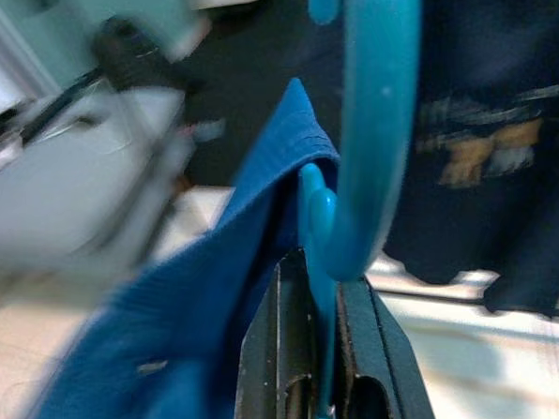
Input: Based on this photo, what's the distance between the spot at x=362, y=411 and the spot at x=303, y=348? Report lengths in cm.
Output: 1.5 centimetres
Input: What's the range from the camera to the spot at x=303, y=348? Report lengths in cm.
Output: 6.9 centimetres
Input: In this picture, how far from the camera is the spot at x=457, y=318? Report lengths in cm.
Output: 81.5 centimetres
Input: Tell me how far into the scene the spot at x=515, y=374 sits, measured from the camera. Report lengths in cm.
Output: 73.3 centimetres
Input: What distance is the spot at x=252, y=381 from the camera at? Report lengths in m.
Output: 0.068 metres
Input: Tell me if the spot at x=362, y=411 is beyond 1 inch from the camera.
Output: yes
